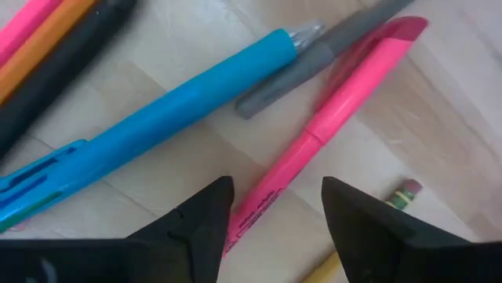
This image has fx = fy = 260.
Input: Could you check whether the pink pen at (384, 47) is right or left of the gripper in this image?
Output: right
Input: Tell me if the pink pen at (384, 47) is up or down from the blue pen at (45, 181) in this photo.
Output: up
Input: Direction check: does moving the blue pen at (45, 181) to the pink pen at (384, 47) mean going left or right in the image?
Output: right
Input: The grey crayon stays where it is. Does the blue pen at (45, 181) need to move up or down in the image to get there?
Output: up
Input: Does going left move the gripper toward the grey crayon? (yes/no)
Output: no
